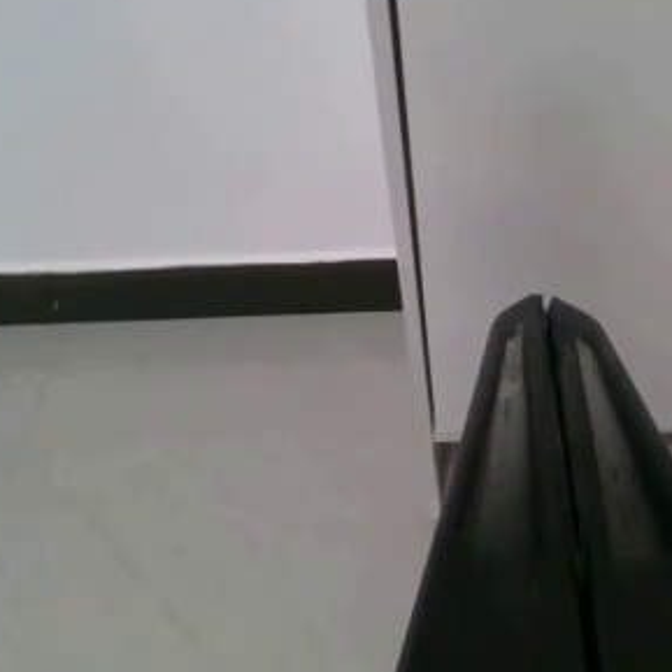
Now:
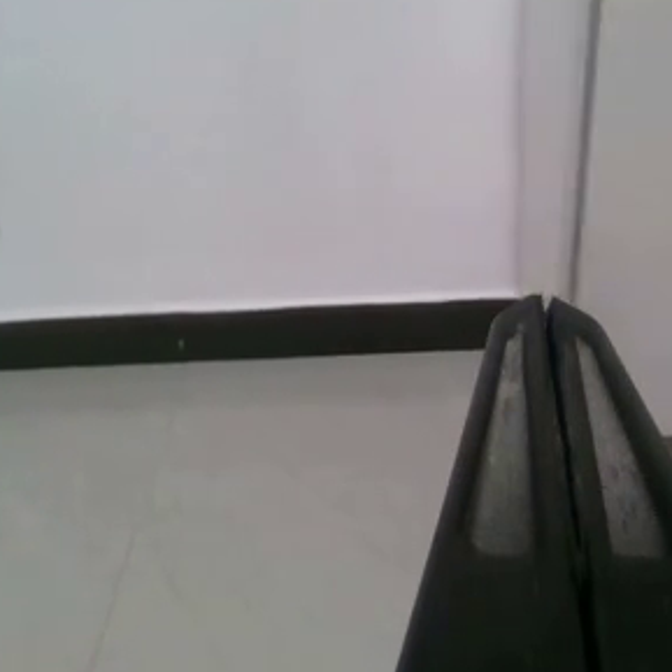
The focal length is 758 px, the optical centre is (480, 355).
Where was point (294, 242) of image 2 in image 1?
[161, 197]
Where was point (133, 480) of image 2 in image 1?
out of view
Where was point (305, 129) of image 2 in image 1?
[153, 69]
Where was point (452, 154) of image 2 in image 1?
[328, 100]
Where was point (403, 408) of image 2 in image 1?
[293, 379]
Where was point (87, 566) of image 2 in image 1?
out of view
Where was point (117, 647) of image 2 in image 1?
out of view
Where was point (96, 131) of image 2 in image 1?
out of view
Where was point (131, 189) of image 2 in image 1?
out of view
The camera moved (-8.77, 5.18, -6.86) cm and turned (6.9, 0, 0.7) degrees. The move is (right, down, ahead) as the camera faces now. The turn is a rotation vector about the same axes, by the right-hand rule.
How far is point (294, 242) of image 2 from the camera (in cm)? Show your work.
In image 1: (161, 197)
Lens distortion: small
With the camera's turn undone = (161, 197) rotated by (-6.9, 0, -0.7) degrees = (165, 294)
Shift in x = 165 - 294 = -129 px
Pixels from centre = 165 - 480 = -315 px
Depth = (focal length × move right - pixels from centre × move ahead) / shift = (758 × (-8.77) - (-315) × (-6.86)) / (-129) = (-6647.66 - 2160.9) / (-129) = -8808.56 / (-129) = 68.3 cm
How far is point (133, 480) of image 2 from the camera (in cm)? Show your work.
In image 1: out of view, so can't triangulate
Depth by eye ≈ 66.0 cm
